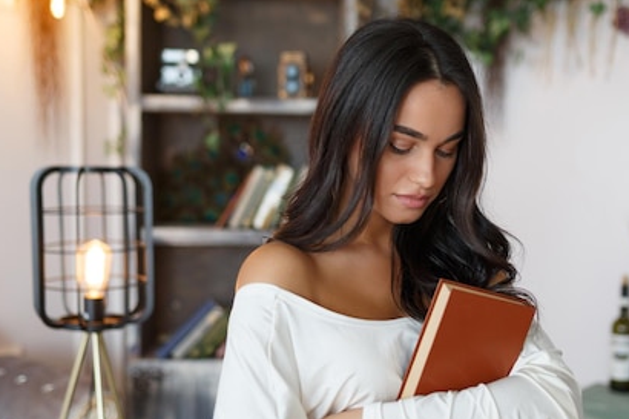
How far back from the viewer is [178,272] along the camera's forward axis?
10.5 feet

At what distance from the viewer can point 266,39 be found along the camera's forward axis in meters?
3.17

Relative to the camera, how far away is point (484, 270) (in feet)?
4.59

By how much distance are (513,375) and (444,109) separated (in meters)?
0.39

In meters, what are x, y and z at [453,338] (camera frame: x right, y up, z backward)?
(0.18, -0.17, -1.16)

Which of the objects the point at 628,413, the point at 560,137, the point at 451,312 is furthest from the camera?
the point at 560,137

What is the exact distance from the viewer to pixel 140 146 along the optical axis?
2.91 metres

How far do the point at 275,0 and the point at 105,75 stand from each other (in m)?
0.66

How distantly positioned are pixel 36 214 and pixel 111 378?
46 centimetres

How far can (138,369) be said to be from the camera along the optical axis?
9.39ft

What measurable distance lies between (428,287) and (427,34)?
0.38 m

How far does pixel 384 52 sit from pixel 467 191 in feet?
0.89

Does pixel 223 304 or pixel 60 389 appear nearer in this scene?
pixel 60 389

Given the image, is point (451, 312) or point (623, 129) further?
point (623, 129)

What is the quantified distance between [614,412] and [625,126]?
876 mm

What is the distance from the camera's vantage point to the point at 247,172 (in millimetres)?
3201

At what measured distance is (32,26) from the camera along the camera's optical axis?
303cm

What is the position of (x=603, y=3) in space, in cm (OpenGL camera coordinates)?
(87, 62, -265)

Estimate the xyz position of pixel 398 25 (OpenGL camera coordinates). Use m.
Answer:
(0.12, 0.26, -1.24)

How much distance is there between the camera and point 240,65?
3.08 m

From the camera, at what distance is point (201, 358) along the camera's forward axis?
2913mm

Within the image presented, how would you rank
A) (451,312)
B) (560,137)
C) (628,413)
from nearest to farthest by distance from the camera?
(451,312), (628,413), (560,137)
